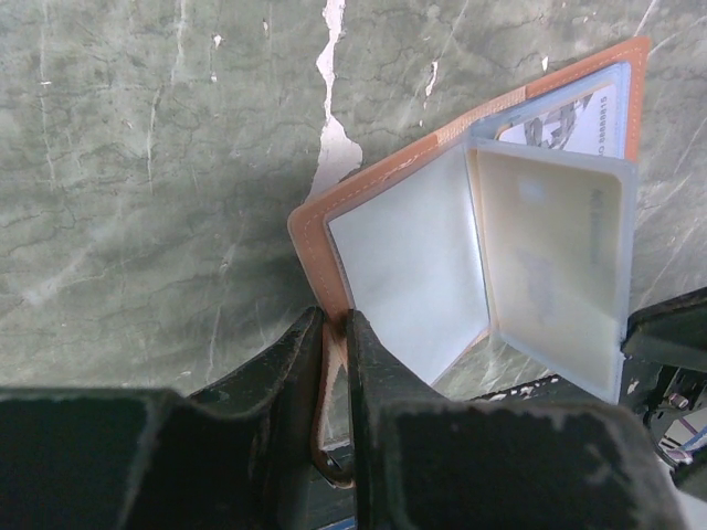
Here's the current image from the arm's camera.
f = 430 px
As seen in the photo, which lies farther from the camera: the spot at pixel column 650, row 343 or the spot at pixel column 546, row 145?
The spot at pixel column 546, row 145.
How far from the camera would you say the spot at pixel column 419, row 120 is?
Approximately 14.6 cm.
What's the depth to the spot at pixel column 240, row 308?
Approximately 14.9 cm.
